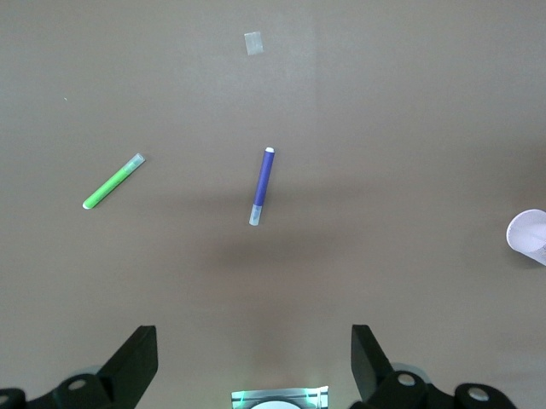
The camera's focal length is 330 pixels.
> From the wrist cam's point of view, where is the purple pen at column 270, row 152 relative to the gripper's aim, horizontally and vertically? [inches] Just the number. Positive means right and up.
(0.0, 4.6)
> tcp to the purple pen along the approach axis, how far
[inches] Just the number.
14.6
